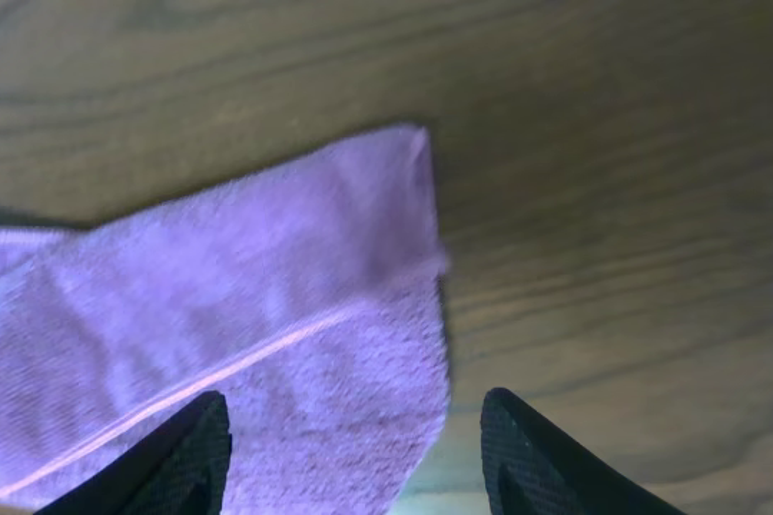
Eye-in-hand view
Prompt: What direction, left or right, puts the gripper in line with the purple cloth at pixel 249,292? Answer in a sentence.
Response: The lateral correction needed for the purple cloth at pixel 249,292 is to the left.

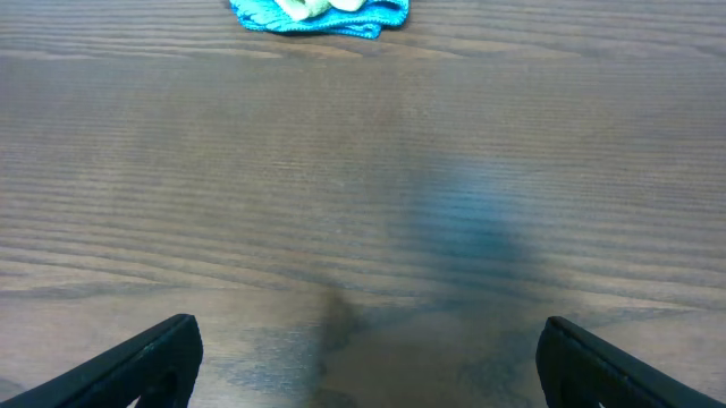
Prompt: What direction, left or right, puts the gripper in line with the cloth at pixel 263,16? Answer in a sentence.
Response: The lateral correction needed for the cloth at pixel 263,16 is to the left.

